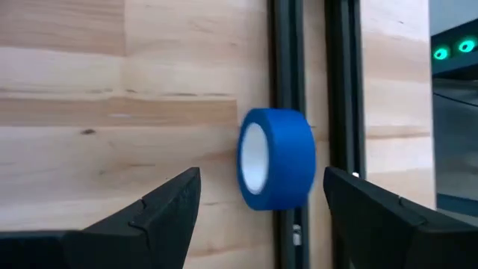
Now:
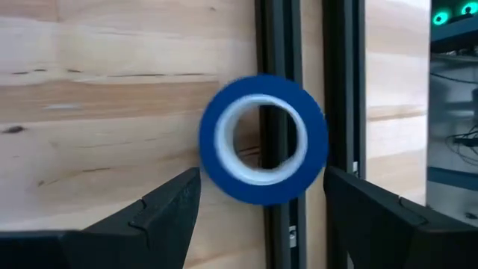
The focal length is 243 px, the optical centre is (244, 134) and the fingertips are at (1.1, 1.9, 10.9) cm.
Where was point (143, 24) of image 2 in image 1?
[182, 57]
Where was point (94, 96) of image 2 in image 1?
[144, 109]
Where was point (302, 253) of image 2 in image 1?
[305, 252]
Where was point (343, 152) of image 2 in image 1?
[344, 163]
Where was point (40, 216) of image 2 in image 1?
[98, 198]
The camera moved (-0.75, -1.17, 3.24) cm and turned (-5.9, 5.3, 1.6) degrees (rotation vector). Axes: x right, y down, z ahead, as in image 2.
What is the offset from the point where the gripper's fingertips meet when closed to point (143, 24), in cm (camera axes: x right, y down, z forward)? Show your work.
In image 1: (182, 57)
Lens distortion: small
With the camera's turn undone = (182, 57) rotated by (5.9, -5.3, -1.6) degrees = (152, 28)
Shift in x = 152 - 143 = 9 px, too small to triangulate
Depth ≈ 13.1 cm
Right of the camera = (x - centre x) × depth / focal length = (143 - 244) × 13.1 / 243 = -5.4 cm
Down from the camera = (y - centre y) × depth / focal length = (24 - 134) × 13.1 / 243 = -5.9 cm
From the fingertips = (right, down, depth) - fingertips = (-5.4, -5.9, 13.1) - (1.1, 1.9, 10.9) = (-6.5, -7.8, 2.2) cm
If I closed now, would that point be between the fingertips? no
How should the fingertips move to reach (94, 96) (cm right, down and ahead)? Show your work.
In image 1: (144, 109)
Lens distortion: small
With the camera's turn undone = (144, 109) rotated by (5.9, -5.3, -1.6) degrees = (114, 85)
Shift in x = 114 - 94 = 20 px
Pixels from centre = 114 - 244 = -130 px
Depth = (focal length × move right - pixels from centre × move ahead) / shift = (243 × (-0.75) - (-130) × 3.24) / 20 = (-182.25 - (-421.2)) / 20 = 238.95 / 20 = 11.9 cm
Right of the camera ≈ -7.5 cm
Down from the camera ≈ -1.9 cm
From the fingertips = (right, down, depth) - fingertips = (-7.5, -1.9, 11.9) - (1.1, 1.9, 10.9) = (-8.6, -3.8, 1.0) cm
If I closed now, would that point be between the fingertips? no
